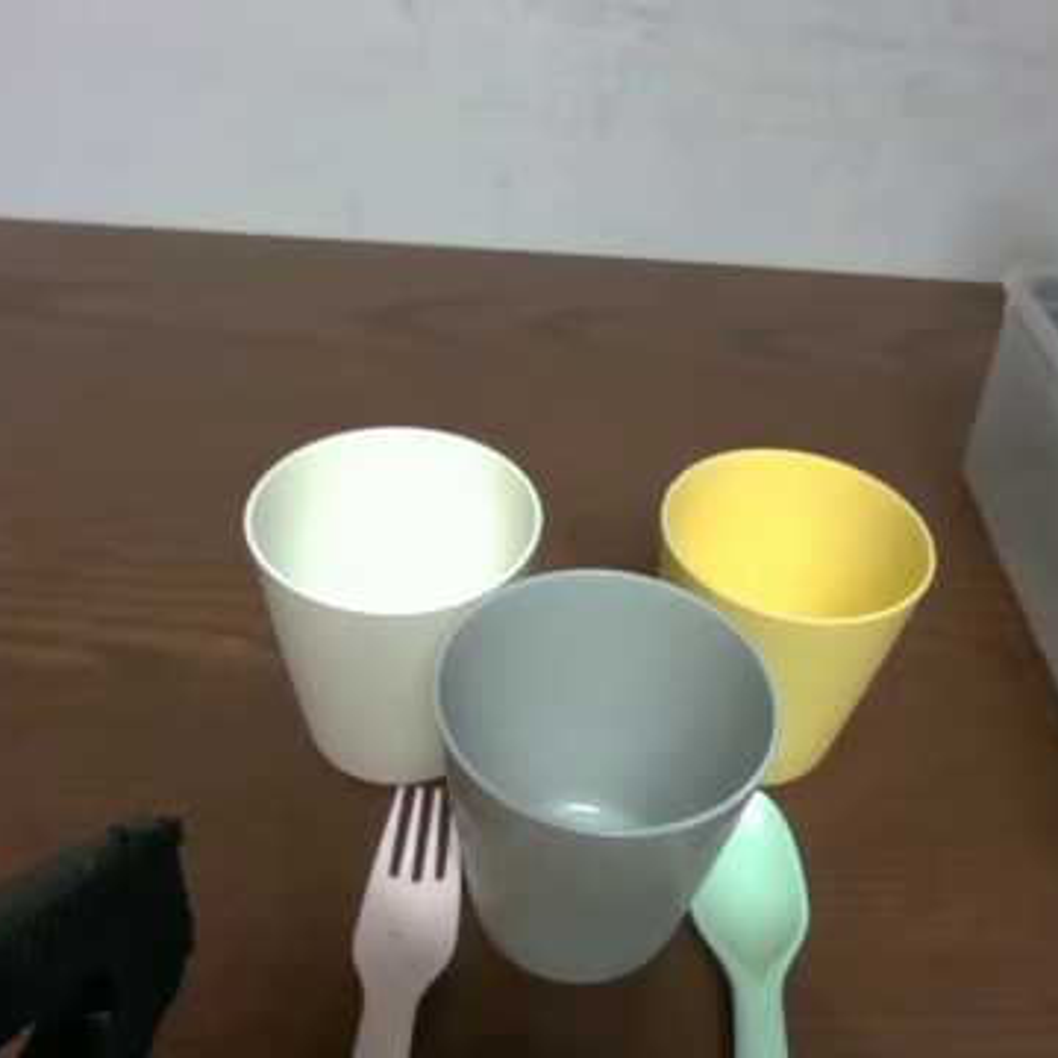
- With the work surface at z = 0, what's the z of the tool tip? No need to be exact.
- 156mm
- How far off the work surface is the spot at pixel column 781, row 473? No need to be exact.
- 79mm
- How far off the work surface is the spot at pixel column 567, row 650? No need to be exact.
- 62mm
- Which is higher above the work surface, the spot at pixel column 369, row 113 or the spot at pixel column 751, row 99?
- The spot at pixel column 751, row 99
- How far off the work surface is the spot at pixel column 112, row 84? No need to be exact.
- 80mm
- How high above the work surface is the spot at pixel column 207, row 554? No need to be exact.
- 0mm
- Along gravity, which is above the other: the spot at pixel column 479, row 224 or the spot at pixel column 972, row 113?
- The spot at pixel column 972, row 113
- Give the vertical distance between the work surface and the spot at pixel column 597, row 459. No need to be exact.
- 0mm
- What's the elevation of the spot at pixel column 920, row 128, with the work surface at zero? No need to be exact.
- 97mm
